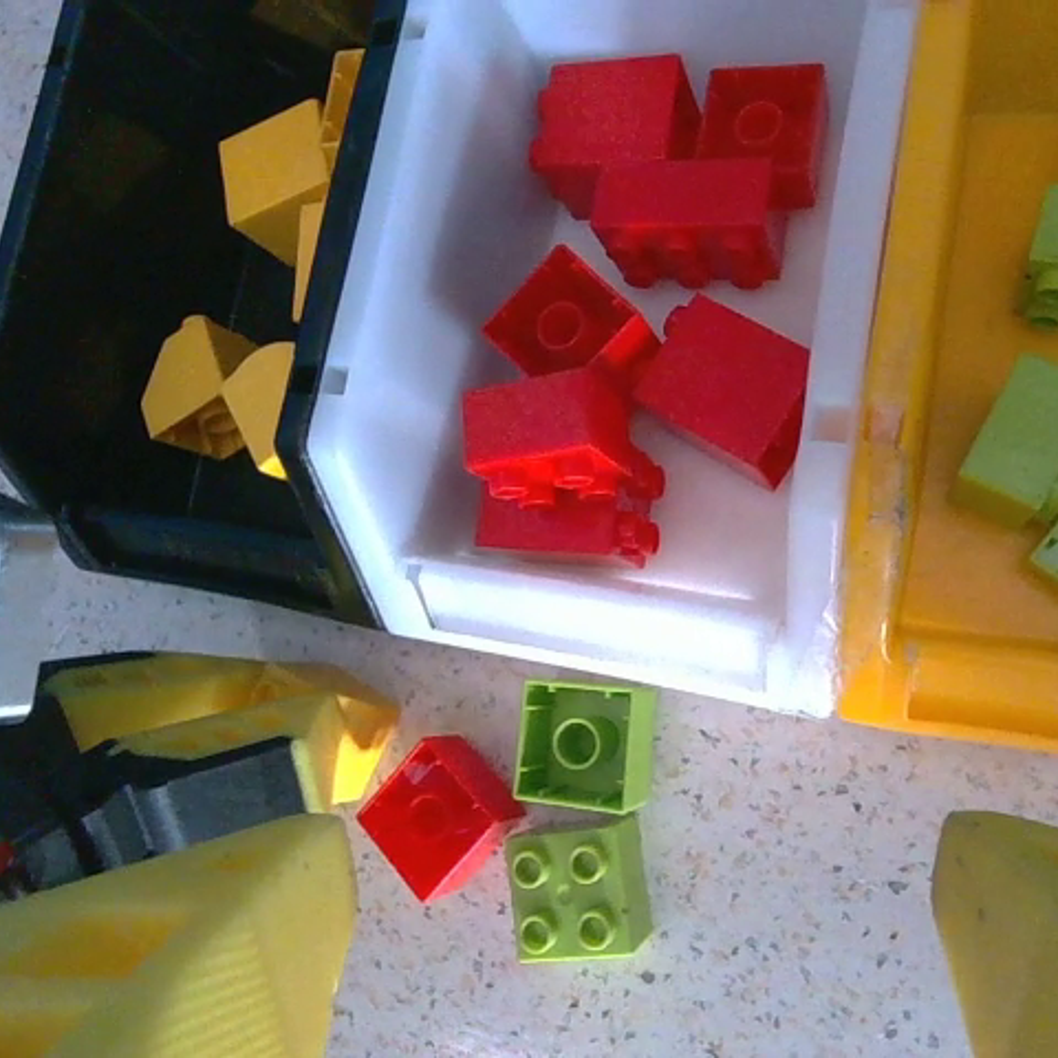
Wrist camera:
- How broad is the lime-green lego at pixel column 574, row 880? Measure in centimeters.
- 3.5 centimeters.
- Give me the width of the green brick at pixel column 585, row 732, please. Measure in centimeters.
- 3.5 centimeters.
- Tell me how far into the scene the yellow container at pixel column 962, row 649 sits, measured from the camera. Measure in centimeters.
- 17.8 centimeters.
- Distance of the lime-green lego at pixel column 574, row 880 from the lens? Measure in centimeters.
- 22.1 centimeters.
- Which is at a greater distance from the camera, the white container at pixel column 726, row 616 or the green brick at pixel column 585, row 732?
- The green brick.
